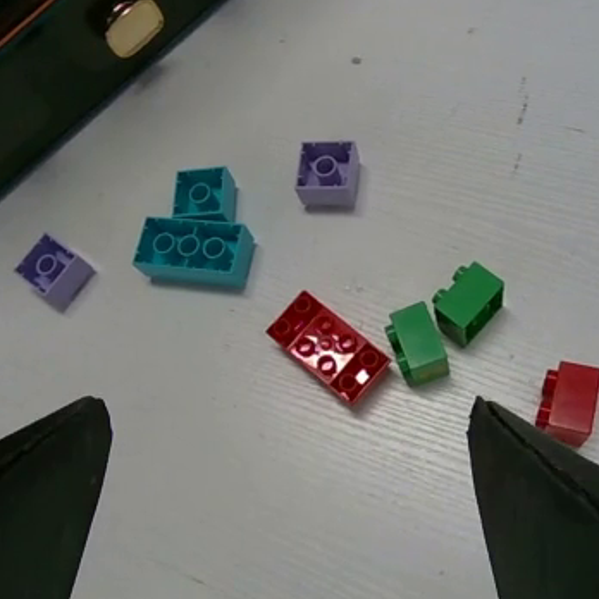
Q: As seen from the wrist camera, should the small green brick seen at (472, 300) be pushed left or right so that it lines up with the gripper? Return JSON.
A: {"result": "left"}
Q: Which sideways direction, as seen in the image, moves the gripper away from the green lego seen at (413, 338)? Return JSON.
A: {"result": "left"}
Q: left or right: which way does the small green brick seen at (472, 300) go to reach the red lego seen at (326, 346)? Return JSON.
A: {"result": "left"}
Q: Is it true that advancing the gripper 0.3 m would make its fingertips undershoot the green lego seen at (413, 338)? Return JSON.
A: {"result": false}
